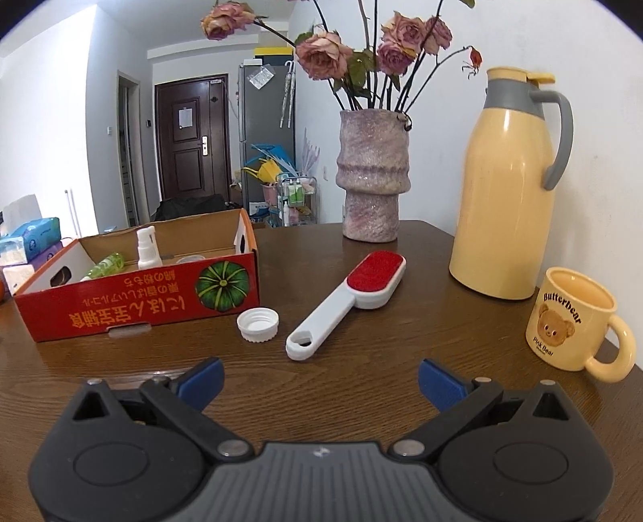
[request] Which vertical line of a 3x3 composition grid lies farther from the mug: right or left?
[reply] Left.
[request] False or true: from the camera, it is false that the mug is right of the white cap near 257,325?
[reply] False.
